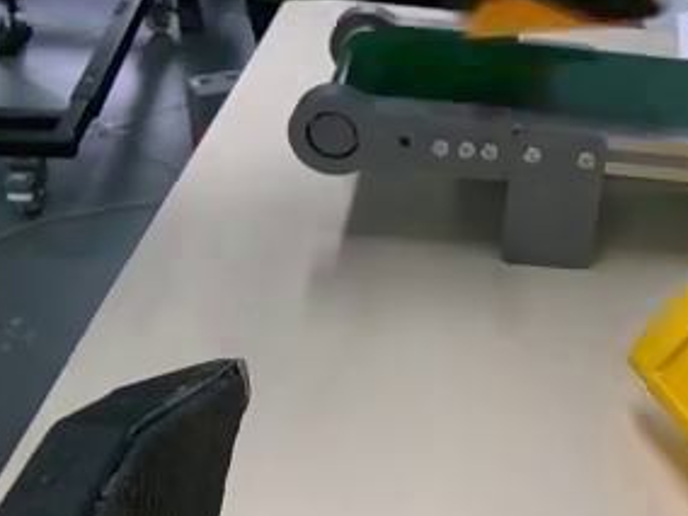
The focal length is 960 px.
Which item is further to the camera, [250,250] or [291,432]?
[250,250]

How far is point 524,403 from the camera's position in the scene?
1.191 feet

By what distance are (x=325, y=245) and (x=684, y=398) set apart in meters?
0.19

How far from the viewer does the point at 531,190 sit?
41.9 centimetres

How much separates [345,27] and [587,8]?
162mm

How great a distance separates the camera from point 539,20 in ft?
1.22

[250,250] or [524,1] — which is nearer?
[524,1]

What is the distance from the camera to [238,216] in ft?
1.55

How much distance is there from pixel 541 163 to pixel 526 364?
90mm

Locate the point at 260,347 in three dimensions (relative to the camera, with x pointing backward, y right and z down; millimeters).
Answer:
(-394, -32, 36)

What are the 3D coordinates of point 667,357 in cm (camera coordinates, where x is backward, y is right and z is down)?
(-32.1, 11.3, 3.5)

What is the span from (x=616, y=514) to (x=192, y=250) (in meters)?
0.23

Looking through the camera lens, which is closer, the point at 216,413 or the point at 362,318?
the point at 216,413

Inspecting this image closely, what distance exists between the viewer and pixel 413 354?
1.273 ft

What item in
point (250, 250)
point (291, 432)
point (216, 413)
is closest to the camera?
point (216, 413)

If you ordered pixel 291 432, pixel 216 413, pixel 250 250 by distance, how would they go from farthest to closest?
1. pixel 250 250
2. pixel 291 432
3. pixel 216 413

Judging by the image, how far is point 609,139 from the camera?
40.6cm

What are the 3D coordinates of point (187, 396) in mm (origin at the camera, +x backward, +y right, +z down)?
(-88, -14, 12)

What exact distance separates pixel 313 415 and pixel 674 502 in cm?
13.5

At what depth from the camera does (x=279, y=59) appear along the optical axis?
63.2 centimetres

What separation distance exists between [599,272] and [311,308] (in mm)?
134

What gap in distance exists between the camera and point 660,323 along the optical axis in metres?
0.33

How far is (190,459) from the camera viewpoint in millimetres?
86
